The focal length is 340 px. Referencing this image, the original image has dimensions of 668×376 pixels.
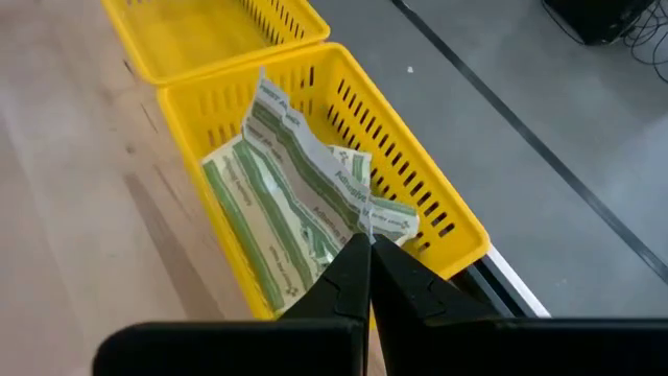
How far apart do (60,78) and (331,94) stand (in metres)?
0.18

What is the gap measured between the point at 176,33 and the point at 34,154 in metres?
0.13

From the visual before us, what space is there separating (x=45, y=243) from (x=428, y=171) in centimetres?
20.8

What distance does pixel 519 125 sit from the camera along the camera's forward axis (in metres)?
1.58

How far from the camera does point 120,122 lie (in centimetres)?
22.1

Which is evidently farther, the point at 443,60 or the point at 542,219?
the point at 443,60

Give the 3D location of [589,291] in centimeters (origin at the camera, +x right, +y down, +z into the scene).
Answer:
(91.8, 38.5, 123.5)

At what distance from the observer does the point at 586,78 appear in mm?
1881

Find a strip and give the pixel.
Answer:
[365,210]

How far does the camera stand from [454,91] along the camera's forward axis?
1.60 metres

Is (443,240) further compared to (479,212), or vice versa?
(479,212)

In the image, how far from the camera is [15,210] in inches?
7.19

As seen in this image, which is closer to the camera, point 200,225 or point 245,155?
point 245,155

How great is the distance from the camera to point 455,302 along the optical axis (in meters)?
0.06

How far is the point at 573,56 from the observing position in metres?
1.96

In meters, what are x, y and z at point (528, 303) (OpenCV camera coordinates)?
(0.114, 0.070, 0.203)

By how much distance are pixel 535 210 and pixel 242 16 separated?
1412 mm

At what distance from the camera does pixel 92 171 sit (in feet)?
0.66
